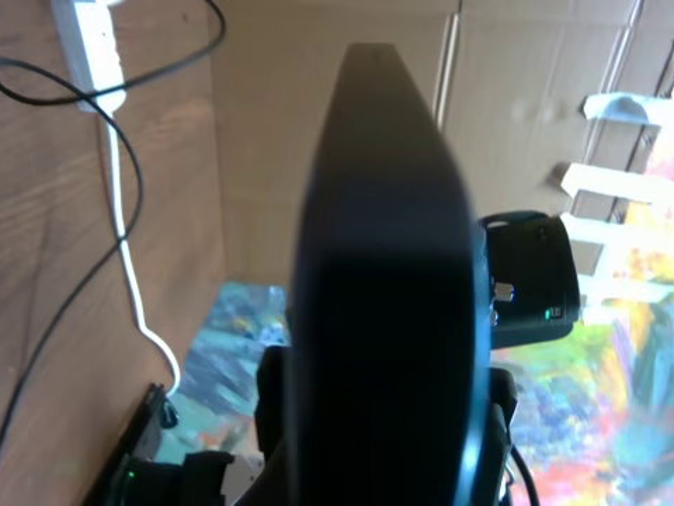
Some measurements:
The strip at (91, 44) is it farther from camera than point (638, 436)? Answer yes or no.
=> No.
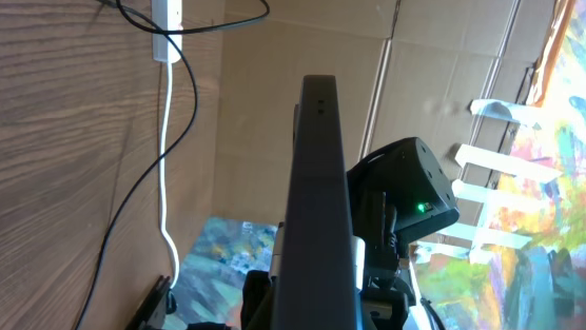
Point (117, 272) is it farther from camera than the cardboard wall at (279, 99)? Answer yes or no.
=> No.
